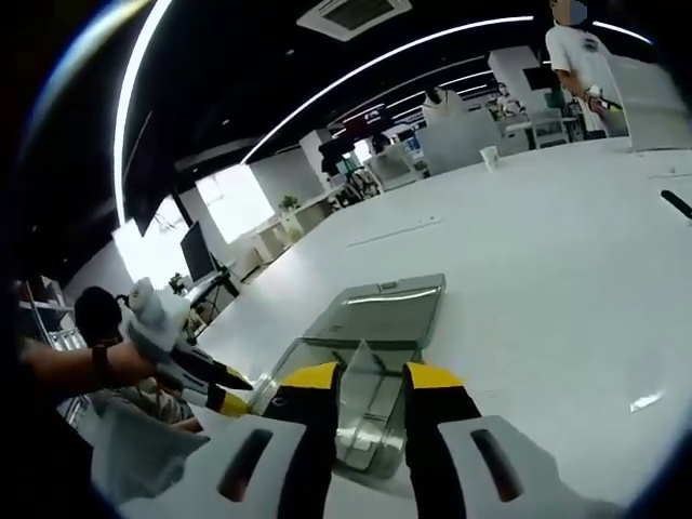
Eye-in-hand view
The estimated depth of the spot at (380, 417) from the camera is 17 cm.
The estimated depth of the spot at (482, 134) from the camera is 93 cm.
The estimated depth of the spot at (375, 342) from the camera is 21 cm.
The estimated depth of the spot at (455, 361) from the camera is 19 cm.
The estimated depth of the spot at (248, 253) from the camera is 445 cm.
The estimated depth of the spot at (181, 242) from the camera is 86 cm.
